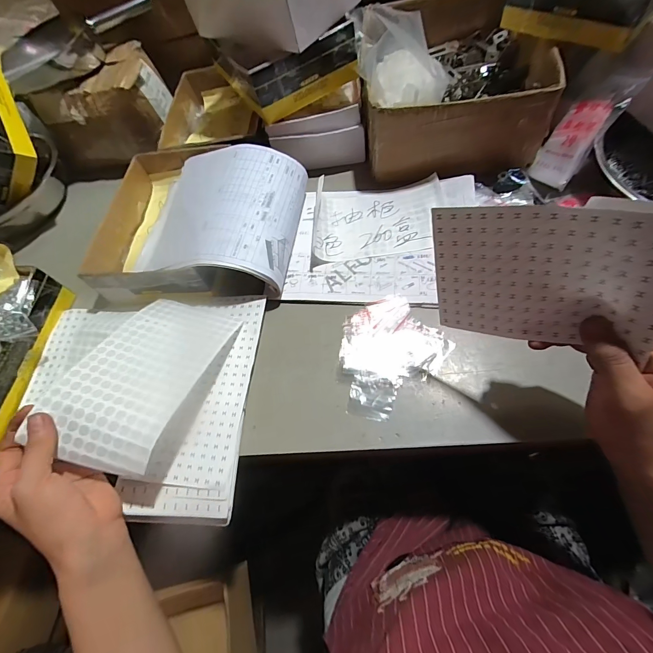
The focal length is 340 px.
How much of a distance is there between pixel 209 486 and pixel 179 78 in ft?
2.530

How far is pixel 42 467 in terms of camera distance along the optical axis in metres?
0.302

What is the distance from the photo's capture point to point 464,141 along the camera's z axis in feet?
1.621

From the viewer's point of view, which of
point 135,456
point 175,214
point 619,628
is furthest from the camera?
point 175,214

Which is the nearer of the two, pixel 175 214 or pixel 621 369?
pixel 621 369

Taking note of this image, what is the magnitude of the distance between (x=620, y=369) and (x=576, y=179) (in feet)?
1.510

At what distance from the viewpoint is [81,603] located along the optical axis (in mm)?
291

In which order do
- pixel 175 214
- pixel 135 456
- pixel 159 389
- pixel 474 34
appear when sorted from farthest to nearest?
1. pixel 474 34
2. pixel 175 214
3. pixel 159 389
4. pixel 135 456

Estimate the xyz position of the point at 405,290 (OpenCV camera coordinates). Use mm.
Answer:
(107, -49, 457)

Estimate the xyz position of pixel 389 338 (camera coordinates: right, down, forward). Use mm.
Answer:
(78, 14, 425)

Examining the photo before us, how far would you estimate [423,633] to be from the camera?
10.16 inches

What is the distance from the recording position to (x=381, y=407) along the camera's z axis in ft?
1.273

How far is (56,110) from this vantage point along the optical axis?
1.908 ft

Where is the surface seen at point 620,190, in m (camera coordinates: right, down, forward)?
(0.351, -0.163, 0.399)

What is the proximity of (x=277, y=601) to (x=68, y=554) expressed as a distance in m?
0.916

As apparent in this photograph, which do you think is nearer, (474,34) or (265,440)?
(265,440)

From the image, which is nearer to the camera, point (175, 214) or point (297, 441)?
point (297, 441)

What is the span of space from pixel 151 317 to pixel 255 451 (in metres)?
0.209

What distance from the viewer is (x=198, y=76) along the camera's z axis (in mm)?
697

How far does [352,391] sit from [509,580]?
223mm

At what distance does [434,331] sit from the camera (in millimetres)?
421

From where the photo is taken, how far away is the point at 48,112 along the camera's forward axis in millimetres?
588

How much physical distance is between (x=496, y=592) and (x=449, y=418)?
150 millimetres
